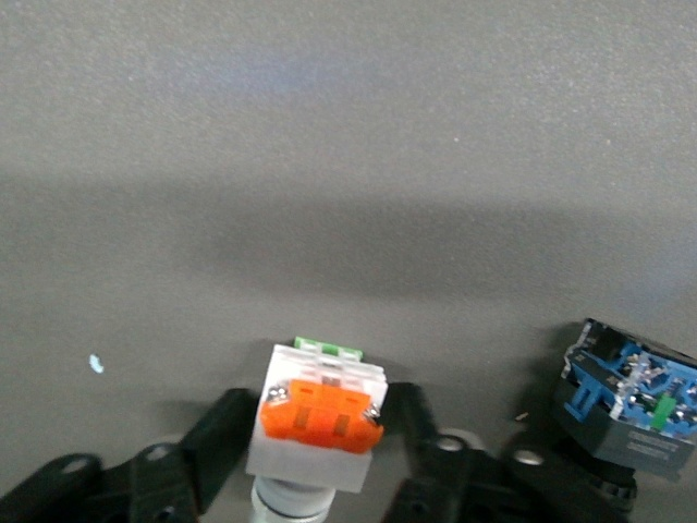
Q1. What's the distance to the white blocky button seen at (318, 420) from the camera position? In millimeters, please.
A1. 122

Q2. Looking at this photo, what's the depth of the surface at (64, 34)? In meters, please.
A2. 0.116

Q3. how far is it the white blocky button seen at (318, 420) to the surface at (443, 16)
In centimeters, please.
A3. 12.2

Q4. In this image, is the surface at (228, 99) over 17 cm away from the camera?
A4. Nope.

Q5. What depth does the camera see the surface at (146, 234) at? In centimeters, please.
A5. 13.2

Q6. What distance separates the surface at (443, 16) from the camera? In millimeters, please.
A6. 121

